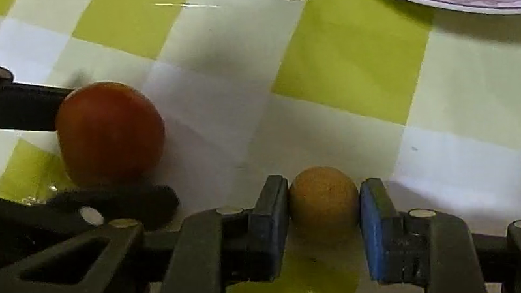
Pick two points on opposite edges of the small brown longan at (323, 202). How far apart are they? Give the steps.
Real span ≈ 2.0 cm
Endpoints: (322, 236), (325, 167)
Apparent span = sqrt((325 - 322)^2 + (236 - 167)^2) = 69 px
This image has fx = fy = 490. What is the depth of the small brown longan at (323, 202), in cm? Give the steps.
Depth = focal length * real span / apparent span = 490 * 2.0 / 69 = 14.2 cm
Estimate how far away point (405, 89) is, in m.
0.186
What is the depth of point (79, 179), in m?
0.160
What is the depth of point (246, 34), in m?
0.207
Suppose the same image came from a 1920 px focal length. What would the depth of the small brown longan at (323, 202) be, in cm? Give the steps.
Depth = focal length * real span / apparent span = 1920 * 2.0 / 69 = 55.7 cm
